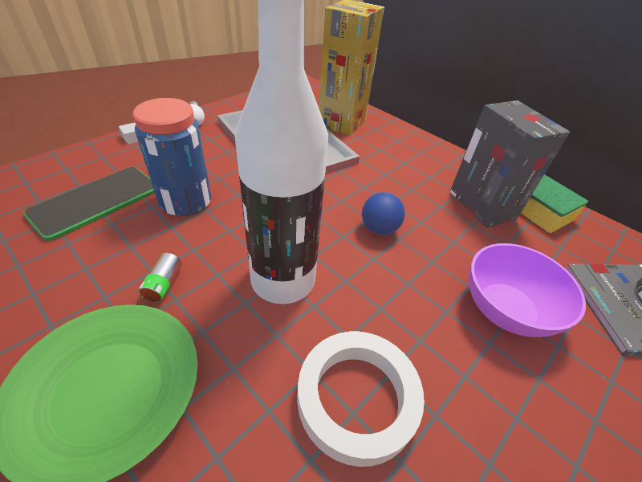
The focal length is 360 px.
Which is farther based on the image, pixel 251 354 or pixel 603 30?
pixel 603 30

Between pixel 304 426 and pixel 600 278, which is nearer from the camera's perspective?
pixel 304 426

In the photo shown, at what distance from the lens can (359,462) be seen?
0.936 ft

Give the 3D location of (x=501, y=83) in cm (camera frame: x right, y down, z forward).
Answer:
(37.7, -32.9, 75.2)

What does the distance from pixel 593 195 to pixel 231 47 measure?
8.383 feet

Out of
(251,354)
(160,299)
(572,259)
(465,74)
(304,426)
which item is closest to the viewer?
(304,426)

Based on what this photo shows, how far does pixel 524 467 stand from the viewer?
0.990ft

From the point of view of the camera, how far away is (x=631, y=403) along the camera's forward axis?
1.139 ft

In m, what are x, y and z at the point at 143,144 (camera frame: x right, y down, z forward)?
(-0.203, -0.110, 0.412)

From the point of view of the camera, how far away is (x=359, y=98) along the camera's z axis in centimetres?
64.2

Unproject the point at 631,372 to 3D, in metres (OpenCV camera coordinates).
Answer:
(0.320, 0.135, 0.371)

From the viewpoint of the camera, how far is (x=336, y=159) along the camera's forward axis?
60.8 centimetres

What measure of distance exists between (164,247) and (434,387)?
1.133 feet

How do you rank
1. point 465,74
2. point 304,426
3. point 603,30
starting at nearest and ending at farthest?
point 304,426 → point 603,30 → point 465,74

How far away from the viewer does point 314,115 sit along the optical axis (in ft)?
0.889

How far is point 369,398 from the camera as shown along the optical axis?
1.093 ft

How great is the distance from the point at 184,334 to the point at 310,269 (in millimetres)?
138

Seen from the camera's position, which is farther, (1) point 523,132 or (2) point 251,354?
(1) point 523,132

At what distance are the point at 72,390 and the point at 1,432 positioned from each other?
51mm

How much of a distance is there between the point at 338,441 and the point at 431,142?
1.823ft

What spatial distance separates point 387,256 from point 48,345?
14.45 inches

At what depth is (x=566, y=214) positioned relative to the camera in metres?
0.494

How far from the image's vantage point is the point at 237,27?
2.516 m
